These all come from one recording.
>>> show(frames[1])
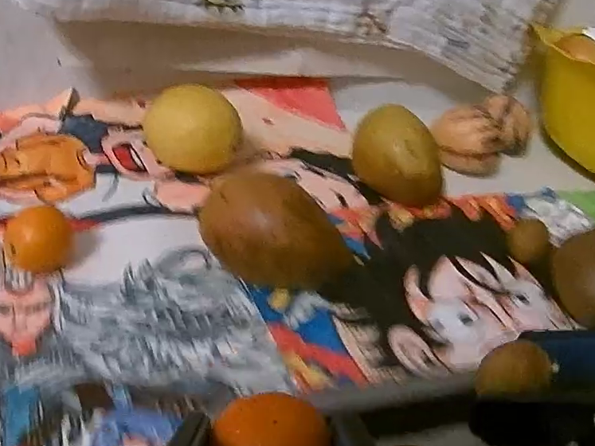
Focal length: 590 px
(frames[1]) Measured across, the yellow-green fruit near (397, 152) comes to 3 inches.
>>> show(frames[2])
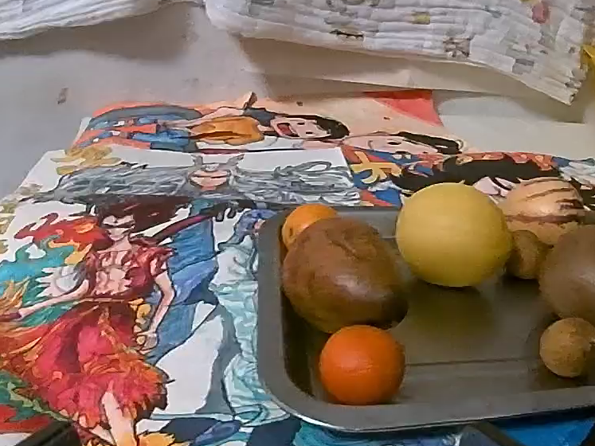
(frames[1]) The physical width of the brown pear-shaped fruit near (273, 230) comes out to 2 inches.
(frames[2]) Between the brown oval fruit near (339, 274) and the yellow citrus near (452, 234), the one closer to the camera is the brown oval fruit.
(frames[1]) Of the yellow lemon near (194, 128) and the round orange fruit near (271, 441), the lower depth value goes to the round orange fruit.
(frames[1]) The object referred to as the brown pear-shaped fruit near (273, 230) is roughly 3 inches long.
